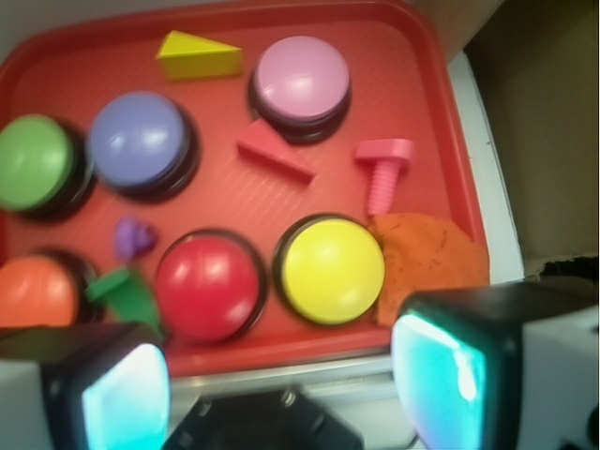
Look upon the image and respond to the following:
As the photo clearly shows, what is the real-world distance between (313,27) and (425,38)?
4.24 inches

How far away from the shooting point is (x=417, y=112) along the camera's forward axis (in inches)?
11.25

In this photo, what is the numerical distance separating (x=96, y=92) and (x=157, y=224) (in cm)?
14.0

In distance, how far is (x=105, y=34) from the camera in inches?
10.55

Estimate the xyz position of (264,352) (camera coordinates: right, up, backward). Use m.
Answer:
(-0.016, -0.097, -0.243)

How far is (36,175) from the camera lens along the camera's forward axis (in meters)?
0.232

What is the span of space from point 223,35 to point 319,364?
0.311 meters

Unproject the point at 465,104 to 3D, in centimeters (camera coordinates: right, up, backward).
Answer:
(18.3, 12.6, -30.1)

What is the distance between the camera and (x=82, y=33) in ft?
0.866

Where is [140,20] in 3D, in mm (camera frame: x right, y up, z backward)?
(-131, 190, -264)

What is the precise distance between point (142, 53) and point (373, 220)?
26.5 cm

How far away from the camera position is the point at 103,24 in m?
0.263

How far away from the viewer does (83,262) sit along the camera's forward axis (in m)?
0.252

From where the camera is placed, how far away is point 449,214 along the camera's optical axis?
271 mm

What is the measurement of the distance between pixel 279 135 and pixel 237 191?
60 millimetres

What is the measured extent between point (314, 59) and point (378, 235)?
15.3 centimetres

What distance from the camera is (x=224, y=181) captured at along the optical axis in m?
0.271

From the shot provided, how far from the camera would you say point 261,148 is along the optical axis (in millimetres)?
256
